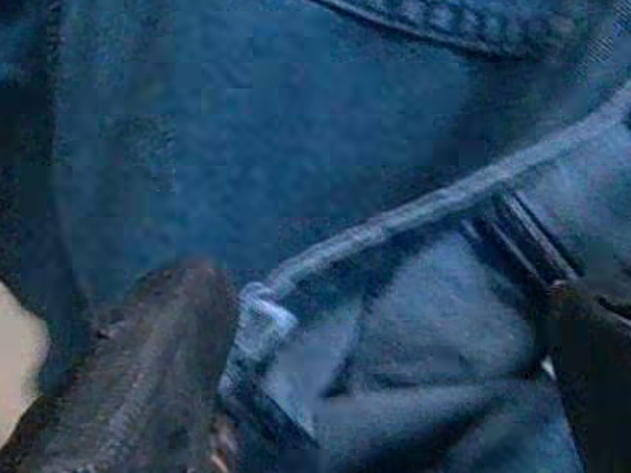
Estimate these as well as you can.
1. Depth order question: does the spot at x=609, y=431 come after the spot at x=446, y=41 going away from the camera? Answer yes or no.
no
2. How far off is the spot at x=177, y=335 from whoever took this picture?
0.076 m
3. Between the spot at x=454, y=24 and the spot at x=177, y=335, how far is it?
0.117 m
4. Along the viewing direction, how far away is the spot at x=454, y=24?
0.160 m
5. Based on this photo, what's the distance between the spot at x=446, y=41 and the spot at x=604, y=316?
0.101 m
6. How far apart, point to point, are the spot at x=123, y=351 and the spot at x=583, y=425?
0.061 m
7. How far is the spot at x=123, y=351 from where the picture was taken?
0.071 m
